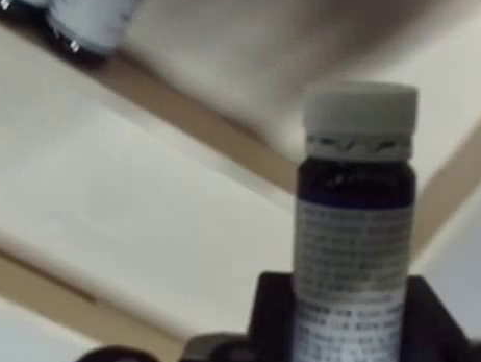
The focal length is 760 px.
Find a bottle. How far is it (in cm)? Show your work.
Location: (349, 278)
Edges: (292, 272), (408, 278)
Apparent size = √((408 - 292)² + (278 - 272)²) = 116 px
Real size ≈ 2.4 cm
Depth = focal length · real size / apparent size = 760 · 2.4 / 116 = 15.7 cm
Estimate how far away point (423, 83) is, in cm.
26.5
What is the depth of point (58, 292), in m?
0.299
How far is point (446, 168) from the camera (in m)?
0.278
